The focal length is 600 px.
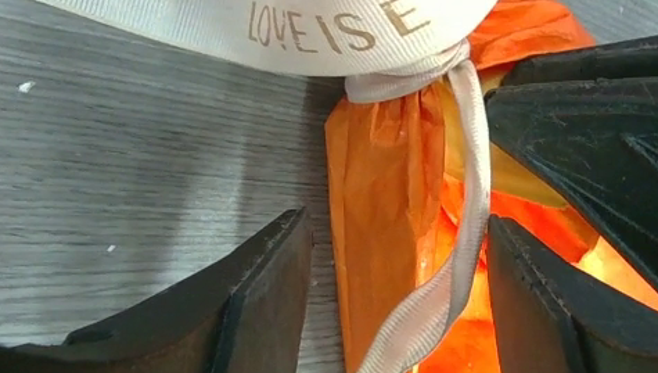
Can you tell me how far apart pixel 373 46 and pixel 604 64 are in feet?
0.192

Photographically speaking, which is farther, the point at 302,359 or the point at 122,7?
the point at 302,359

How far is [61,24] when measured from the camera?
0.147 meters

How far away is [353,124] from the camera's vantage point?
0.177 metres

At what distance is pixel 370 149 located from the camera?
6.70 inches

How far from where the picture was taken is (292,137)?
0.189 metres

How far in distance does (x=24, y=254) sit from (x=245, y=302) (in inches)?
3.40

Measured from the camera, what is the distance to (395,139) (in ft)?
0.543

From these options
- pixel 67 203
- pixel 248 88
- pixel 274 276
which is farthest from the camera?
pixel 248 88

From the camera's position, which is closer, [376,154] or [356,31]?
[356,31]

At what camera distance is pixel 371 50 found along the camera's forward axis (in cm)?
13.9

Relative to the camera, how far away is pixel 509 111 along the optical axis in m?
0.141

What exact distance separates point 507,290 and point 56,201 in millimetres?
110

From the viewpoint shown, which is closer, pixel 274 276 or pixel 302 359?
pixel 274 276

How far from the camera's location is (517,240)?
11.7cm

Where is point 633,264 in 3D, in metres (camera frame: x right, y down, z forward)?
(0.075, 0.019, 0.139)

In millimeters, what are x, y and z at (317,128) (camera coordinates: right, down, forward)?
(-3, -19, 193)

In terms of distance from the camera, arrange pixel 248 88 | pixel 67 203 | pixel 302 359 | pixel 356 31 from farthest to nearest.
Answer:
pixel 302 359
pixel 248 88
pixel 67 203
pixel 356 31

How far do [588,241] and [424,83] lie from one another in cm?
7.2

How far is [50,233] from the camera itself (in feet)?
0.514

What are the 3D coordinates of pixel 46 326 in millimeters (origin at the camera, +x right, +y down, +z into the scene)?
(-70, 35, 161)

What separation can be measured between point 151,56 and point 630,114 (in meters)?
0.119

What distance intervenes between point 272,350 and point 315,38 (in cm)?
7.3
